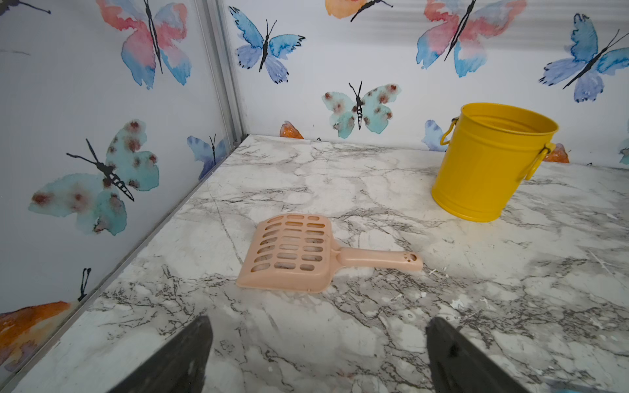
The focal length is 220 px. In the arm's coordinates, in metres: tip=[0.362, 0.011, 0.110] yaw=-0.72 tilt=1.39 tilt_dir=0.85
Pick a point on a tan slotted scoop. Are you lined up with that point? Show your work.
Tan slotted scoop: at (289, 251)
Going straight down, the gripper lands: below the image
Offset right in the image ≈ -0.027 m
Offset up in the image ≈ 0.102 m
Image right, in the arm's axes = (cos(yaw), sin(yaw)) = (cos(-0.72), sin(-0.72)) = (0.752, -0.659)
Image up, in the arm's axes = (-sin(yaw), cos(yaw)) = (0.659, 0.752)
Move = offset right · image right + offset up · image up = -0.027 · (0.752, -0.659) + 0.102 · (0.659, 0.752) = (0.047, 0.094) m
New position = tip + move = (0.362, 0.011) + (0.047, 0.094) = (0.409, 0.105) m
Length of the move = √(0.047² + 0.094²) = 0.105 m
Lined up (within 0.02 m)? 0.105 ≥ 0.02, so no
